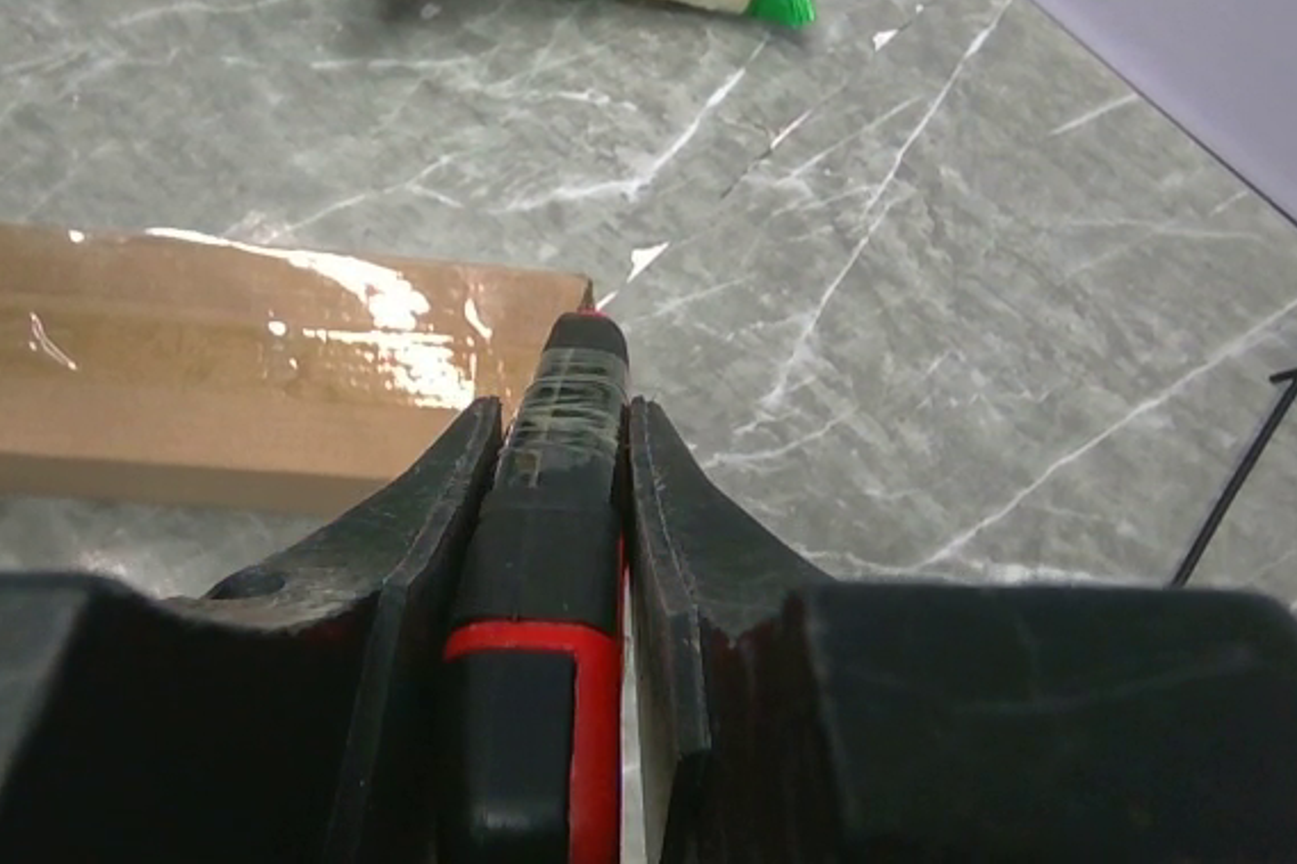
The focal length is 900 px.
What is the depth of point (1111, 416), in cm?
45.5
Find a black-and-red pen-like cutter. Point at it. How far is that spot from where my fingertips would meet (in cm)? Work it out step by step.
Where the fingertips would meet: at (564, 423), depth ~ 14.9 cm
Black-and-red pen-like cutter: at (536, 646), depth ~ 9.0 cm
Ahead = object depth - fingertip depth = 9.0 - 14.9 = -5.9 cm
Right of the fingertips ~ -0.1 cm
Down from the fingertips ~ 1.5 cm
Distance = sqrt(ahead**2 + right**2 + down**2) = sqrt((-5.9)**2 + (-0.1)**2 + 1.5**2) = 6.1 cm
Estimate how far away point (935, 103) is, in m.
0.498
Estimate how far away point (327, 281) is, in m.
0.237
